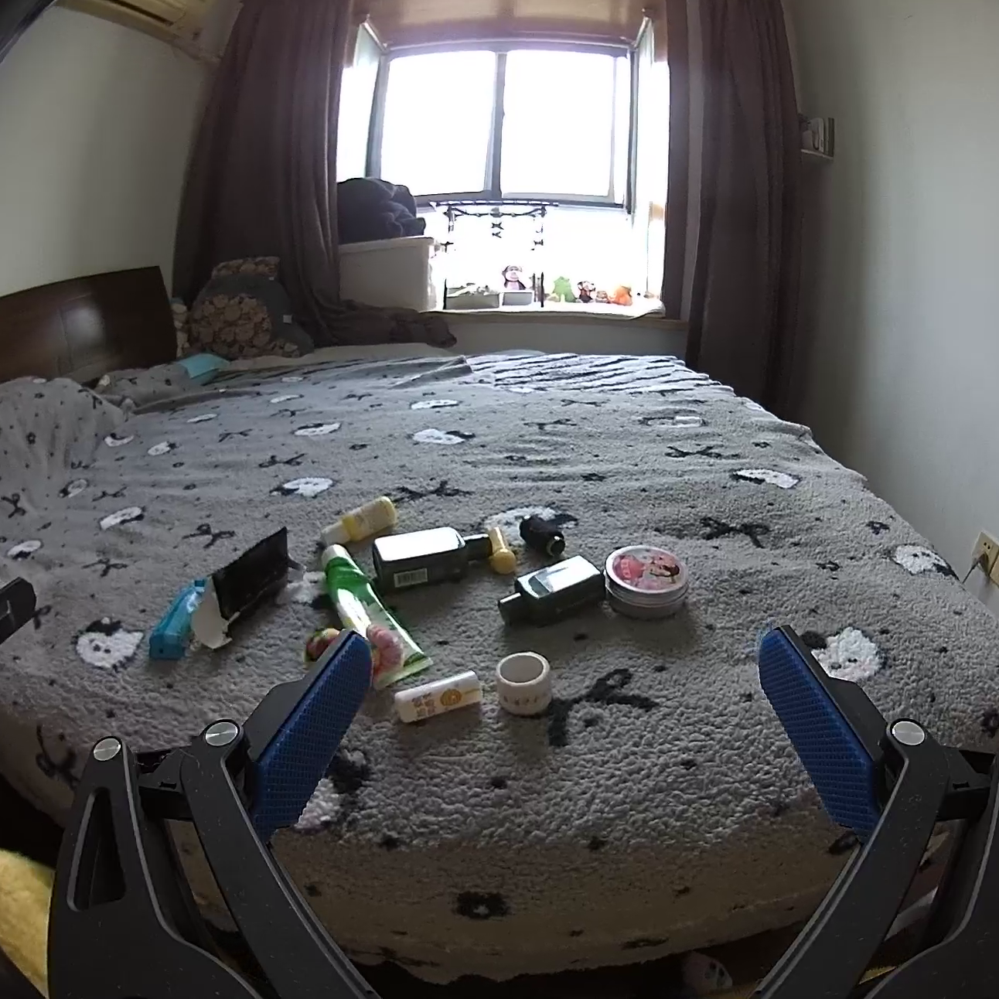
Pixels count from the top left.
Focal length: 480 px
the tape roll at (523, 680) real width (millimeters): 33
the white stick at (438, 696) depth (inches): 10.2
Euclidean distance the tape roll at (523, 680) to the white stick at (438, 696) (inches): 2.1
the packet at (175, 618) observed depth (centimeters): 28.4
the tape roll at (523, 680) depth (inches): 11.1
